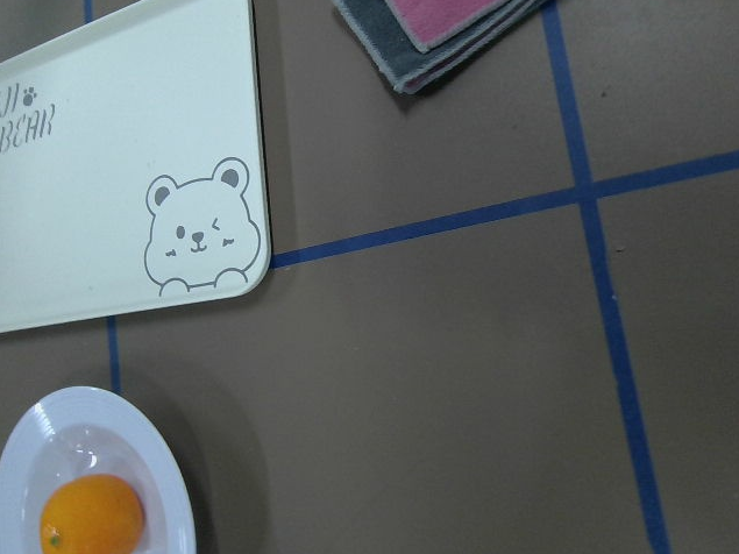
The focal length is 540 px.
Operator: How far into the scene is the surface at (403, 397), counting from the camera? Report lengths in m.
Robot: 0.349 m
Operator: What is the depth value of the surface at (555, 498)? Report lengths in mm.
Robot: 306 mm
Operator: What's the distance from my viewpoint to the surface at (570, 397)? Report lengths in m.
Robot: 0.306 m
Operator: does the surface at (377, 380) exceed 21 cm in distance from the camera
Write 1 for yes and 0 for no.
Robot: 1
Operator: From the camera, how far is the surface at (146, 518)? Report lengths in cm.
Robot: 39.0 cm
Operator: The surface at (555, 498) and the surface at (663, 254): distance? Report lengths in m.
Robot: 0.150 m
